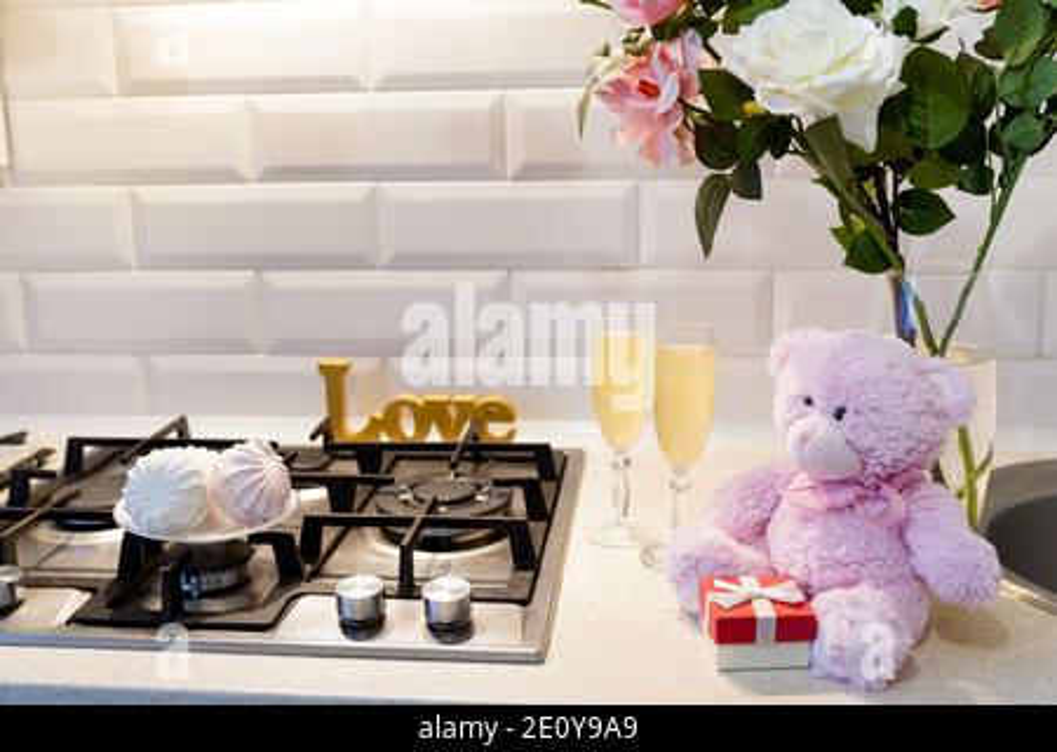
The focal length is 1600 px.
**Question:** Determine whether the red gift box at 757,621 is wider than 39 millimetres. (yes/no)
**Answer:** Yes.

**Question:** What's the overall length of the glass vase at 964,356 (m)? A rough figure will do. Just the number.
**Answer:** 0.23

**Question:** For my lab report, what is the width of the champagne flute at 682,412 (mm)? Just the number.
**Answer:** 54

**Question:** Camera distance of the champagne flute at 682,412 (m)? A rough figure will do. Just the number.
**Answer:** 1.52

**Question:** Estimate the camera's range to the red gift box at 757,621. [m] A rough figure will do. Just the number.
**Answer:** 1.29

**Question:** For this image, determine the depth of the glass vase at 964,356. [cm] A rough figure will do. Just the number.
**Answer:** 146

